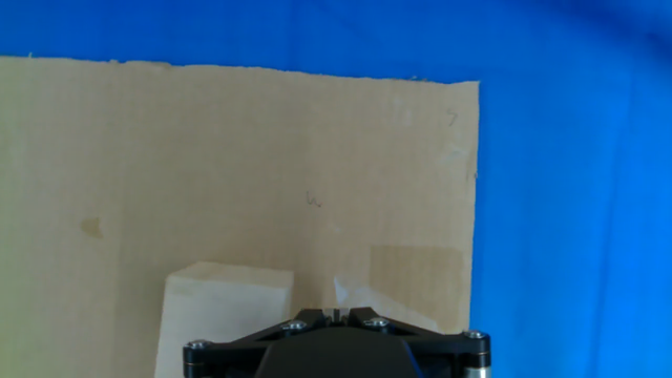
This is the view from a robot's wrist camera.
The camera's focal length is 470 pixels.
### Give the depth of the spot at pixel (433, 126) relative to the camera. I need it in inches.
12.0 in

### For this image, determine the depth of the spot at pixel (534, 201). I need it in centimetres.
30.9 cm

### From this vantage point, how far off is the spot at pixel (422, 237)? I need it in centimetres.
30.3 cm

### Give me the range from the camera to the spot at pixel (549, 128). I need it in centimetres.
31.0 cm

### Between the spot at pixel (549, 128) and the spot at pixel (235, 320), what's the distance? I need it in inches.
9.0 in

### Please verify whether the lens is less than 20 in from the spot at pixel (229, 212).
Yes

